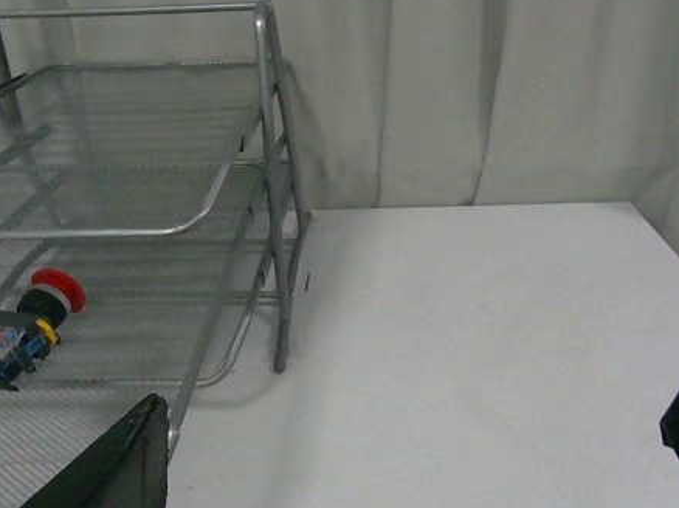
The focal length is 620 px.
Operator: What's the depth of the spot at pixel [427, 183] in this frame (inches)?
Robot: 27.9
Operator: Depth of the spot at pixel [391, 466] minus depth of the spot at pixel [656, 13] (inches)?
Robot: -7.2
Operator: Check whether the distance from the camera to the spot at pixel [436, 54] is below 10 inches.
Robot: no
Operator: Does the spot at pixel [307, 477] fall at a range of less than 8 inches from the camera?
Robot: no
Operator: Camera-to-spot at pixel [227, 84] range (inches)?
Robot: 25.1
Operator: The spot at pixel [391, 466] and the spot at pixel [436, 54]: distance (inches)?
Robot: 16.1
